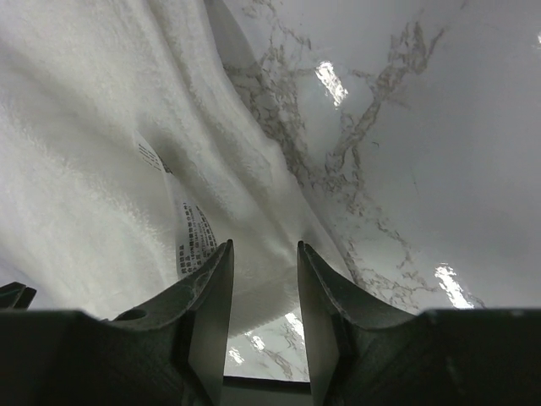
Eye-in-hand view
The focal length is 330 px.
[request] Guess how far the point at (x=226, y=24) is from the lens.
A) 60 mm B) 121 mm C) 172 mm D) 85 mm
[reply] B
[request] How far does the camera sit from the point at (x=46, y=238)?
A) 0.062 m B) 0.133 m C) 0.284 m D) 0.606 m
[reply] C
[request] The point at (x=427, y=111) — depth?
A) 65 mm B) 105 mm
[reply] B
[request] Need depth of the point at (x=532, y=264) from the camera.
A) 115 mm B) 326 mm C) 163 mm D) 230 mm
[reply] A
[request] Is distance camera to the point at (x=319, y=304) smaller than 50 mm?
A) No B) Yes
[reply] A
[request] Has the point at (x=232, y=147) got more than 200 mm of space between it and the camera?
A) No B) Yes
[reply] A
